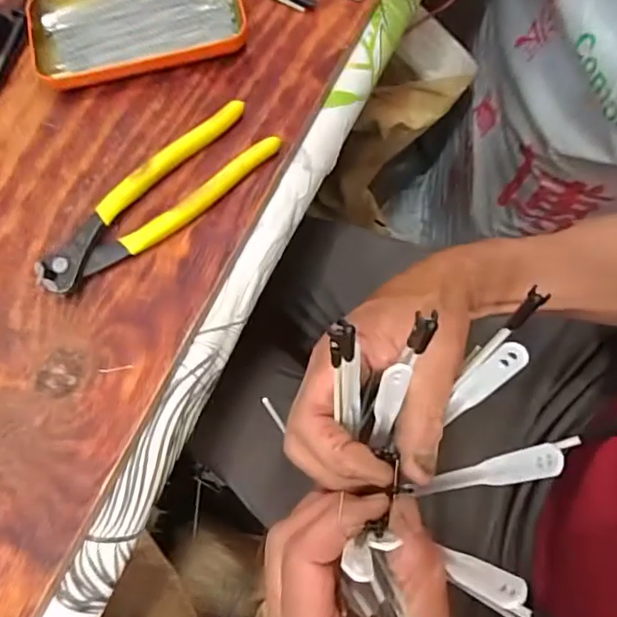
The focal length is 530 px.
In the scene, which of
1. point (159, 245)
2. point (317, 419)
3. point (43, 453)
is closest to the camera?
point (317, 419)

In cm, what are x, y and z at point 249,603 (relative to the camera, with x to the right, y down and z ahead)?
(-9.0, 44.4, 79.4)

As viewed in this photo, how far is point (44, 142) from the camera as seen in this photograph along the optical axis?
1.171 feet

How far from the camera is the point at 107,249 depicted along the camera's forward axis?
32.6 cm

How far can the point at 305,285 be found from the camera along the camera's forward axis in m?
0.575

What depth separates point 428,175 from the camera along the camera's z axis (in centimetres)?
111.2

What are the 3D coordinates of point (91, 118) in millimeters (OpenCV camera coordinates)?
(-148, -129, 359)

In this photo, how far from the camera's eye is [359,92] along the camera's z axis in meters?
0.397

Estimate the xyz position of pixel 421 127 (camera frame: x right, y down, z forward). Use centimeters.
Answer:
(13.3, -21.2, 63.7)

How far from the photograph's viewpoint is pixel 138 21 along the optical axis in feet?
1.226

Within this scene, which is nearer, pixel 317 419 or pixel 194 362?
pixel 317 419

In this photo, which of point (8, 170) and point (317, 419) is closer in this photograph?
point (317, 419)

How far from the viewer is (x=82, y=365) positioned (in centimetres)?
31.2

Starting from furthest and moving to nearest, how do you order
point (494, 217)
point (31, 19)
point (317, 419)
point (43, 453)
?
point (494, 217)
point (31, 19)
point (43, 453)
point (317, 419)

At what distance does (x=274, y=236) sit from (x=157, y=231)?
0.254ft

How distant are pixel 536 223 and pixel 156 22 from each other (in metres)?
0.522

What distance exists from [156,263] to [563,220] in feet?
1.802

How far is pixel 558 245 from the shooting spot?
318mm

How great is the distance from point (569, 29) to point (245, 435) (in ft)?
1.744

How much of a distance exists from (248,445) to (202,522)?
0.435m

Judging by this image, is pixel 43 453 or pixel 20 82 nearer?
pixel 43 453

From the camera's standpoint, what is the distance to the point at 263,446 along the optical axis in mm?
518

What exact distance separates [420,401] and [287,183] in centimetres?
18.2
